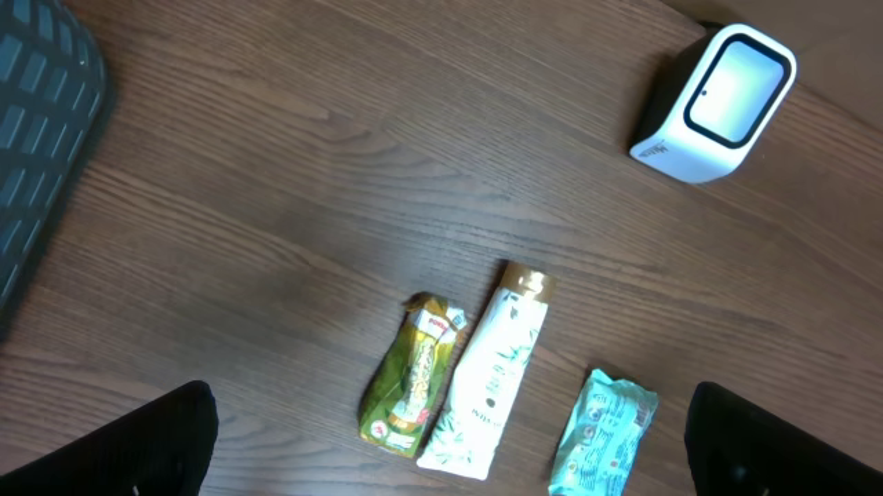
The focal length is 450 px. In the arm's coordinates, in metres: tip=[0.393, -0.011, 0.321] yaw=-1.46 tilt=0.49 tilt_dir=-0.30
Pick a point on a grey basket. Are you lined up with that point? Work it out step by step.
Grey basket: pixel (53, 73)
Going straight down, the gripper lands at: (369, 280)
Offset right in the image ~ -0.207 m
Offset up in the image ~ 0.142 m
Image right, in the arm's axes = (cos(yaw), sin(yaw)) = (cos(-1.46), sin(-1.46)) = (0.111, -0.994)
Image up, in the arm's axes = (-sin(yaw), cos(yaw)) = (0.994, 0.111)
Move = offset right * image right + offset up * image up = -0.207 * (0.111, -0.994) + 0.142 * (0.994, 0.111) = (0.118, 0.222) m
New position = tip + move = (0.393, -0.011) + (0.118, 0.222) = (0.511, 0.211) m
Length of the move = sqrt(0.118**2 + 0.222**2) = 0.251 m
Lined up (within 0.02 m)? 0.251 >= 0.02, so no
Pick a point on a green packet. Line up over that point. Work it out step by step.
Green packet: pixel (400, 397)
Going straight down, the gripper lands at: (369, 280)
Offset right in the image ~ 0.025 m
Offset up in the image ~ -0.096 m
Image right, in the arm's axes = (cos(yaw), sin(yaw)) = (cos(-1.46), sin(-1.46)) = (0.111, -0.994)
Image up, in the arm's axes = (-sin(yaw), cos(yaw)) = (0.994, 0.111)
Move = offset right * image right + offset up * image up = 0.025 * (0.111, -0.994) + (-0.096) * (0.994, 0.111) = (-0.093, -0.036) m
New position = tip + move = (0.393, -0.011) + (-0.093, -0.036) = (0.300, -0.047) m
Length of the move = sqrt((-0.093)**2 + (-0.036)**2) = 0.100 m
Lined up already (within 0.02 m)? 0.100 >= 0.02, so no
